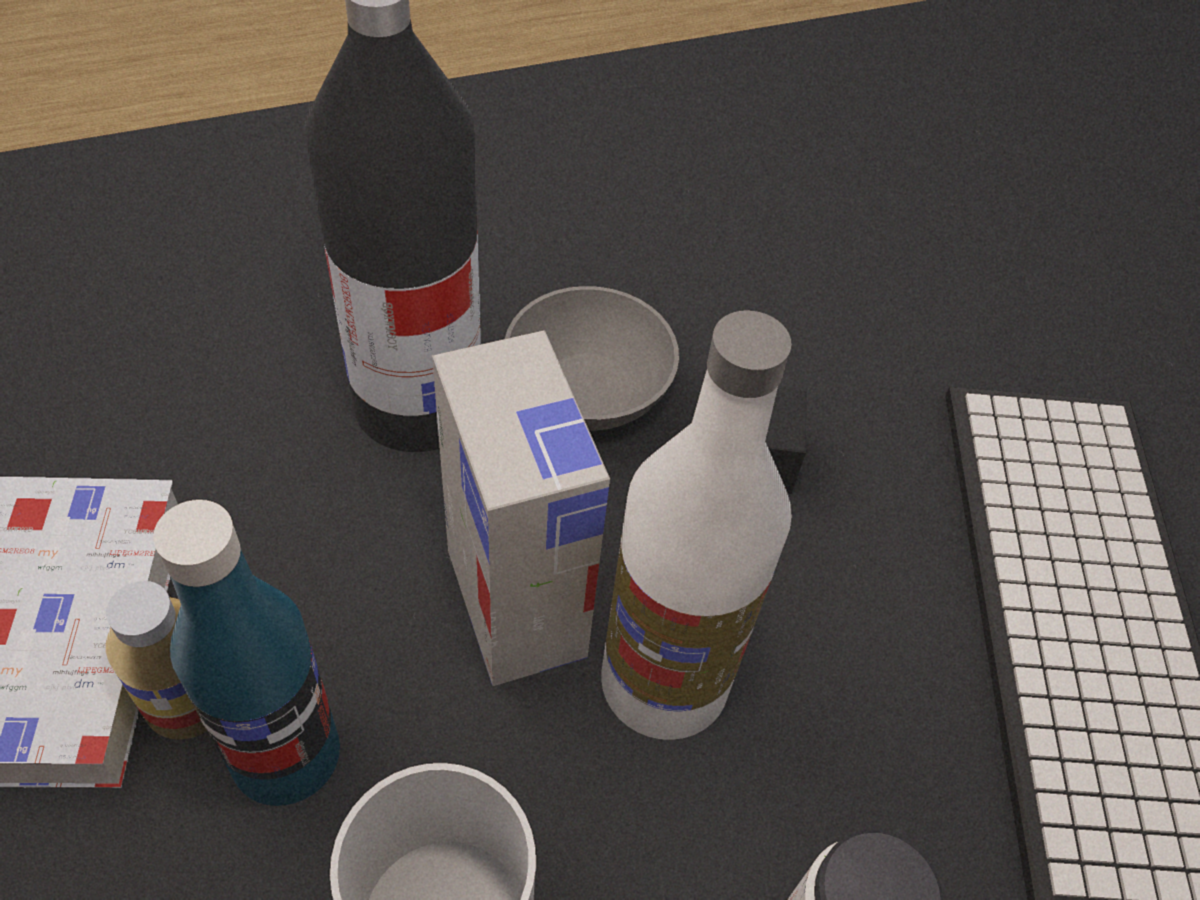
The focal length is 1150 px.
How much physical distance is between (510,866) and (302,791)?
119mm

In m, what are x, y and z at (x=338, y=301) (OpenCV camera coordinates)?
(-0.154, -0.087, 0.676)

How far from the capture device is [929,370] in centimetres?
83.7

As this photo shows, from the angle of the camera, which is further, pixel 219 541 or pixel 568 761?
pixel 568 761

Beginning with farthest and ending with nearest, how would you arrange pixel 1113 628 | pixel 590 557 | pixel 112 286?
pixel 112 286, pixel 1113 628, pixel 590 557

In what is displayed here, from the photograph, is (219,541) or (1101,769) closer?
(219,541)

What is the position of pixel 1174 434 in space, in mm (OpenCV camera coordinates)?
(409, -11, 816)

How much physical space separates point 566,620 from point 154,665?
21.3cm

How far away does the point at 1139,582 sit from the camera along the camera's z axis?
72.0 centimetres

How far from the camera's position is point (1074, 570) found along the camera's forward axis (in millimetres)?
723

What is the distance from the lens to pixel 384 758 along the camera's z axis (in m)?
0.640

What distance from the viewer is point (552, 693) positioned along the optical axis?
0.669m

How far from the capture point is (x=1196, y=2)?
1151 millimetres

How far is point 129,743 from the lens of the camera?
2.082ft

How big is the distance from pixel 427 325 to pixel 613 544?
183 millimetres

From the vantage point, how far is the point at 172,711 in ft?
1.999

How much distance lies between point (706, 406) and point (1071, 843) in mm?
351

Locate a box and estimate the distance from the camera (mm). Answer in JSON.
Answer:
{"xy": [520, 502], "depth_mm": 522}
